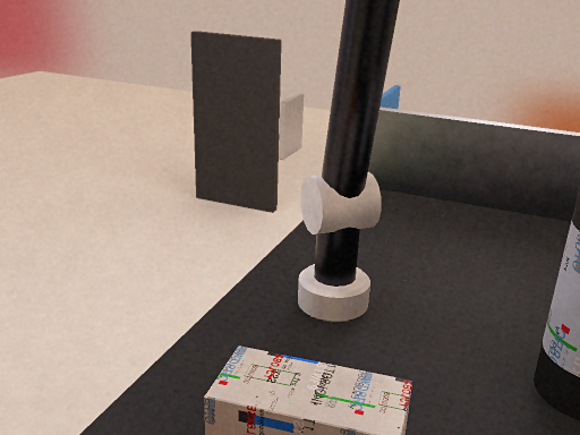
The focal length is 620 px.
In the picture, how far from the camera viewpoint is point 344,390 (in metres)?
0.411

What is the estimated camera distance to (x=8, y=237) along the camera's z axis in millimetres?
2703

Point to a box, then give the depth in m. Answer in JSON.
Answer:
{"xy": [307, 432], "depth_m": 0.388}

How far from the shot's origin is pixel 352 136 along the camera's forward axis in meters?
0.545

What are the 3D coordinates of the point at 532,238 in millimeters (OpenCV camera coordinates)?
(331, 28, 829)

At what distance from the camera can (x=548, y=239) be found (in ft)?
2.714

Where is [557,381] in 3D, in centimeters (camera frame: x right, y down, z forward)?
(22.2, 13.5, 50.0)

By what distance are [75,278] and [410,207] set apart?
70.73 inches

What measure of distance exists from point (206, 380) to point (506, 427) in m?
0.251

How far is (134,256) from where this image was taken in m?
2.572

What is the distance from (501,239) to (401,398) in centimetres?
47.6

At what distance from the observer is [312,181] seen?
587 mm

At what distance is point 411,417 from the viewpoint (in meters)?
0.493

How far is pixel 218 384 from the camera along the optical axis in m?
0.413
